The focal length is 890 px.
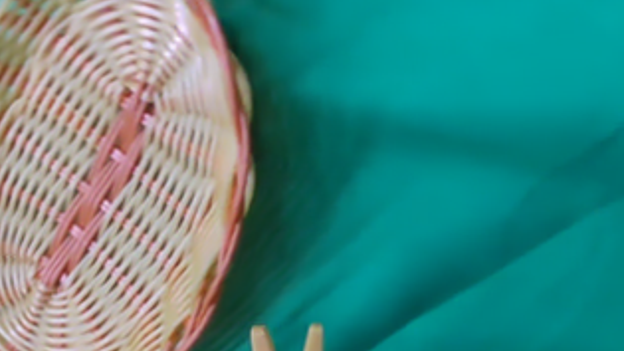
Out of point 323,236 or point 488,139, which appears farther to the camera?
point 323,236

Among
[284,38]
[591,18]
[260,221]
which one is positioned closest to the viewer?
[591,18]

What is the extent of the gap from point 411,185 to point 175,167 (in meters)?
0.087

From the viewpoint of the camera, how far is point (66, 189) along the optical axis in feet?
1.122

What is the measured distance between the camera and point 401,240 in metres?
0.282

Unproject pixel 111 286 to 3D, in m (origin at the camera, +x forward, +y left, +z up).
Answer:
(0.341, 0.077, -0.043)

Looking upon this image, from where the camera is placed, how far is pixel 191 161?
0.307 m

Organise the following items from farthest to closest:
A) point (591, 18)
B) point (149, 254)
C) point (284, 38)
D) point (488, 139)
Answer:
point (149, 254) > point (284, 38) > point (488, 139) > point (591, 18)

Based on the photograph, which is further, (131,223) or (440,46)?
(131,223)

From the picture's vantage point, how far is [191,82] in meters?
0.298

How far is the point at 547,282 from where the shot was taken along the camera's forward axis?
0.261m

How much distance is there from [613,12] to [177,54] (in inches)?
5.43

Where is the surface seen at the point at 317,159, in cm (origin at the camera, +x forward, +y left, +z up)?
(29.0, -0.2, 0.5)

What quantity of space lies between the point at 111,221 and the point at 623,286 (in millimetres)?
184

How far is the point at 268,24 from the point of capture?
0.946 feet

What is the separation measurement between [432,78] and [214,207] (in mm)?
84

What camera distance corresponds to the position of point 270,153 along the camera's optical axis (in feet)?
0.980

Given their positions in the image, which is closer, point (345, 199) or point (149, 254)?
point (345, 199)

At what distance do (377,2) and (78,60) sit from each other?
0.115 metres

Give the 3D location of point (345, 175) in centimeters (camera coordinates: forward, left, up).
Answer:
(28.7, -1.1, 0.0)

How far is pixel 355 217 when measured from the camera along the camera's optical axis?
0.945ft

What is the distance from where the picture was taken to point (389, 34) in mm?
269

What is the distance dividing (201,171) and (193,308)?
4.6 centimetres
